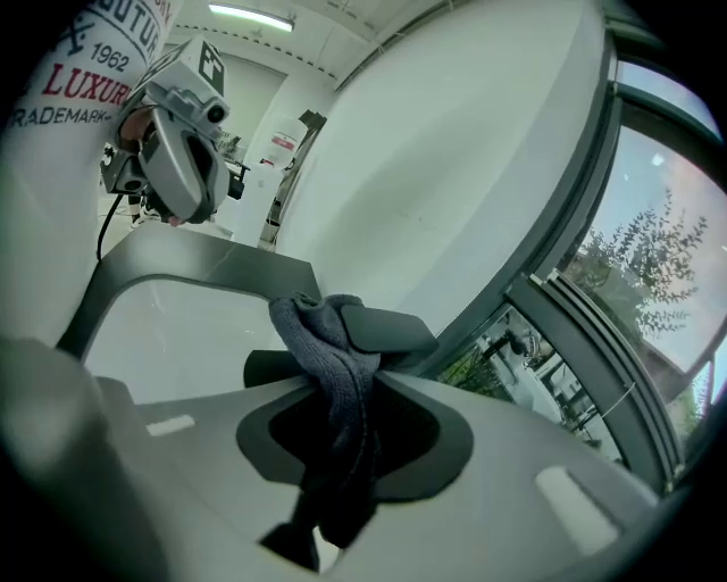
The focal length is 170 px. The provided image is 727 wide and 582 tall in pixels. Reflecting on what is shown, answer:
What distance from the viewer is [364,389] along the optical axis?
90 millimetres

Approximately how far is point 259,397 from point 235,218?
1.86m

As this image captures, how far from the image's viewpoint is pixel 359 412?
0.08 m

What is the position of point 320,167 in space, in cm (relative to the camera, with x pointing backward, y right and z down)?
(-100.6, -25.6, -79.8)

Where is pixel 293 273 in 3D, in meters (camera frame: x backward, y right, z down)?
(-0.445, -0.176, -0.035)

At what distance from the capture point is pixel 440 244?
0.765 feet

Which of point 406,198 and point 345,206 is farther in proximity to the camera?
point 345,206

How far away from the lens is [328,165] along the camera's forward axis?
2.806 feet

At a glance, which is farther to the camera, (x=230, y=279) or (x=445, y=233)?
(x=230, y=279)

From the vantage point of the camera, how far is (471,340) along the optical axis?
1.605ft

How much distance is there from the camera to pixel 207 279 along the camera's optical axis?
26.8 centimetres

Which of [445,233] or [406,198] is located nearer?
[445,233]

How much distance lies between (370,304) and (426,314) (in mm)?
112

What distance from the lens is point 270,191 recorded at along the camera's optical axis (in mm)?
1297

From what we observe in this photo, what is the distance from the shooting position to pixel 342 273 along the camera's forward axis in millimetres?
431

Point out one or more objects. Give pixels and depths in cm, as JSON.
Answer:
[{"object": "cloth", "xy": [326, 341], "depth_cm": 9.8}]

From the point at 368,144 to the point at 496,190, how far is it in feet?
1.70

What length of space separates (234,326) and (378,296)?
10.37 inches
